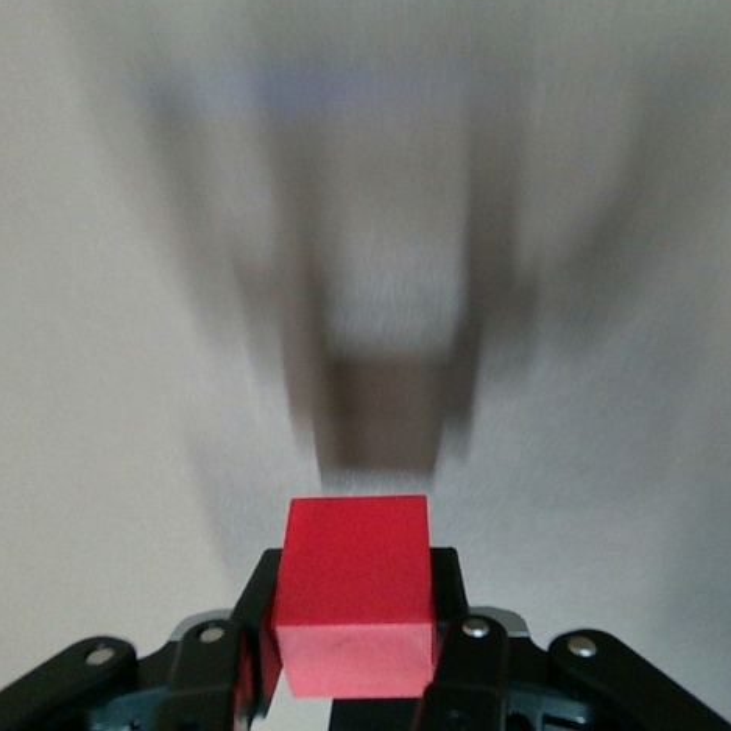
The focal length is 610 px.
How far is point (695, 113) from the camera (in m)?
0.128
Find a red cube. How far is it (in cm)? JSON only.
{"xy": [353, 617], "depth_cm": 13.0}
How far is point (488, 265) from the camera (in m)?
0.149
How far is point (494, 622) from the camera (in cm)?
11.8
